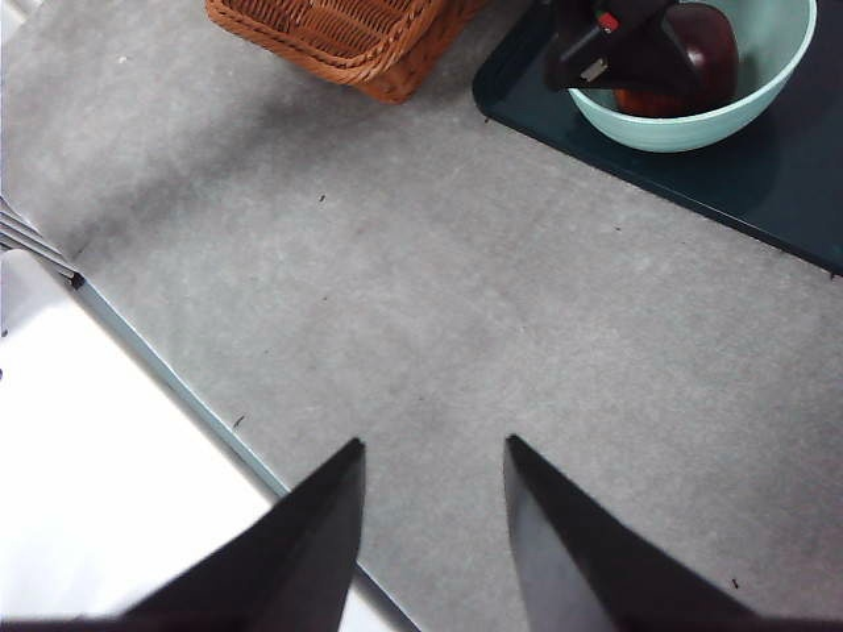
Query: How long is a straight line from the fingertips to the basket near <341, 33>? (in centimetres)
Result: I estimate 41.5 cm.
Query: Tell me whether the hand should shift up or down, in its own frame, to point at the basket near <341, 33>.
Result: You'd move up.
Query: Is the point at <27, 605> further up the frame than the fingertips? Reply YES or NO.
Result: NO.
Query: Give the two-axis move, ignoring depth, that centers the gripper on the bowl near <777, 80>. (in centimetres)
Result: You'd go 15.2 cm right and 7.3 cm up.
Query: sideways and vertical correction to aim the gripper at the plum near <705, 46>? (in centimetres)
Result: Move 13.0 cm right and 8.8 cm up.
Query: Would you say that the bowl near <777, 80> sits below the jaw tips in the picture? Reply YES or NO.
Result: NO.
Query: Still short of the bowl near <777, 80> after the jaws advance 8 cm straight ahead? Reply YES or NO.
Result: YES.
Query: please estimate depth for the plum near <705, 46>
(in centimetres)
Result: It's about 28.5 cm away.
